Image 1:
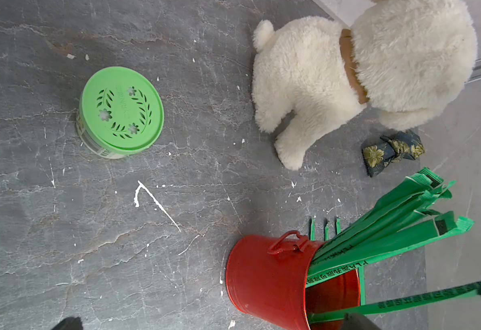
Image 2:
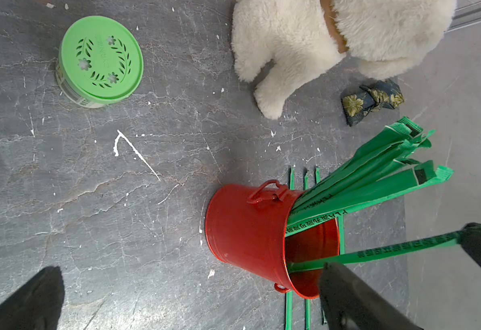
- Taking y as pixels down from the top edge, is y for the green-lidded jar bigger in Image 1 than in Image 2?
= yes
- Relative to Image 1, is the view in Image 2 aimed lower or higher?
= lower
